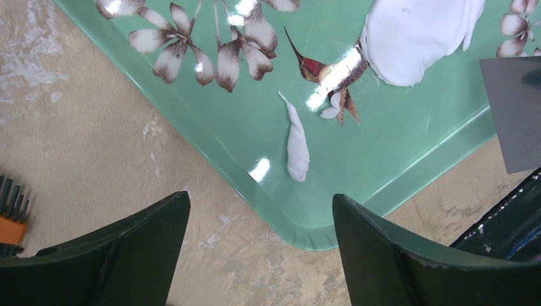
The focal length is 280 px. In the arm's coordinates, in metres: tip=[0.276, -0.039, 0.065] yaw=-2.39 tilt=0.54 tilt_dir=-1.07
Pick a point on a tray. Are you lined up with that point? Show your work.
Tray: pixel (378, 159)
Where the gripper would land: (251, 165)
Gap right in the image ≈ 0.101 m
Gap up in the image ≈ 0.000 m
Image right, in the arm's axes = (cos(yaw), sin(yaw)) = (cos(-2.39), sin(-2.39)) = (-0.731, -0.683)
Image up, in the arm's axes = (-sin(yaw), cos(yaw)) = (0.683, -0.731)
Move = gap right · image right + gap up · image up = 0.101 · (-0.731, -0.683) + 0.000 · (0.683, -0.731) = (-0.074, -0.069) m
Goal = tip + move = (0.276, -0.039) + (-0.074, -0.069) = (0.202, -0.108) m
Length of the move = √((-0.074)² + (-0.069)²) = 0.101 m
Lined up (within 0.02 m)? 0.101 ≥ 0.02, so no
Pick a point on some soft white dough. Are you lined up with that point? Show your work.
Soft white dough: pixel (416, 30)
Where the gripper would land: (251, 165)
Gap right in the image ≈ 0.109 m
Gap up in the image ≈ 0.094 m
Image right, in the arm's axes = (cos(yaw), sin(yaw)) = (cos(-2.39), sin(-2.39)) = (-0.731, -0.683)
Image up, in the arm's axes = (-sin(yaw), cos(yaw)) = (0.683, -0.731)
Move = gap right · image right + gap up · image up = 0.109 · (-0.731, -0.683) + 0.094 · (0.683, -0.731) = (-0.015, -0.143) m
Goal = tip + move = (0.276, -0.039) + (-0.015, -0.143) = (0.261, -0.182) m
Length of the move = √((-0.015)² + (-0.143)²) = 0.144 m
Lined up (within 0.02 m)? 0.144 ≥ 0.02, so no
